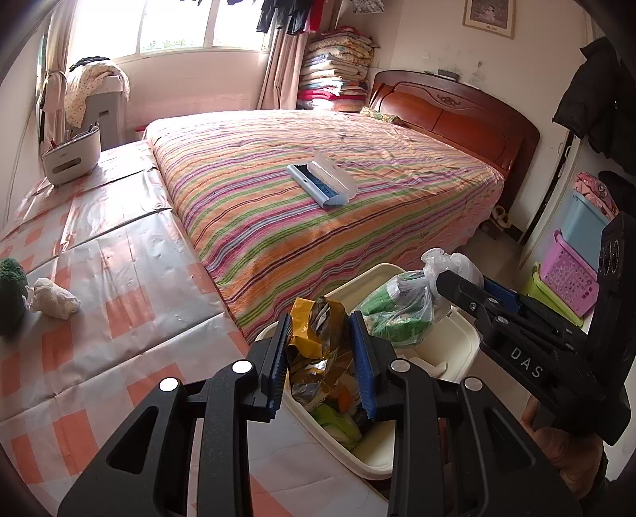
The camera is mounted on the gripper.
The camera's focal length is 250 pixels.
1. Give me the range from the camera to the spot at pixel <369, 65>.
2.060 metres
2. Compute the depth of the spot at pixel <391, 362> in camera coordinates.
0.079 metres
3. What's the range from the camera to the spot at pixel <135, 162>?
0.501 metres
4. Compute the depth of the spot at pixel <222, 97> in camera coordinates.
2.103 metres
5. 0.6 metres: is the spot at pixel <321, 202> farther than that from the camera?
no
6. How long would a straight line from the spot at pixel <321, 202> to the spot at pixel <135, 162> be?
0.561 metres
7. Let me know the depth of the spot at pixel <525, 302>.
0.139 metres
